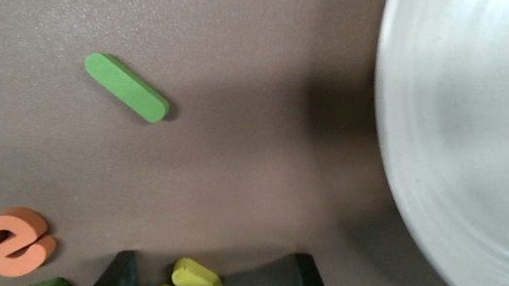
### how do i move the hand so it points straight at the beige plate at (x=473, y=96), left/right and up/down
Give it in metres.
0.09 m right; 0.08 m up

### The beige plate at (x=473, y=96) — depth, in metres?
about 0.13 m

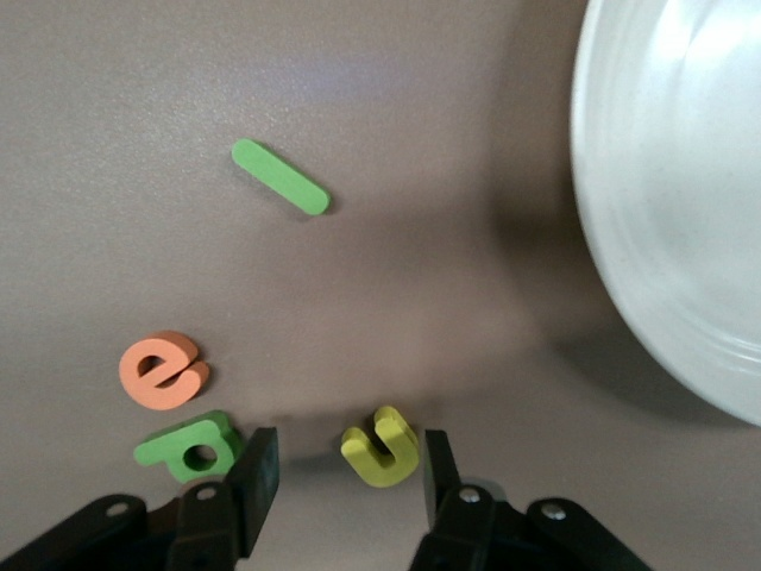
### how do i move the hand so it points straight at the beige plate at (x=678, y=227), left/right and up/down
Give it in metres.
0.10 m right; 0.08 m up

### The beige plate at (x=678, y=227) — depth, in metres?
about 0.14 m

